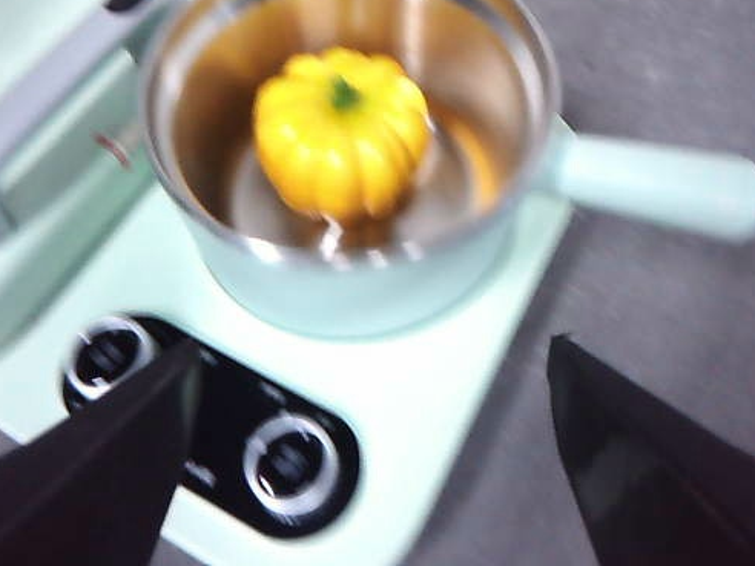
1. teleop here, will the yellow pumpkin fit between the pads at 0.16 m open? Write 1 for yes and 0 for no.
1
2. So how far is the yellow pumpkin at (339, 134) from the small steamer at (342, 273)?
0.079 m
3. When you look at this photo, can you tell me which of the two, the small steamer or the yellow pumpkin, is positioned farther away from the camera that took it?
the yellow pumpkin
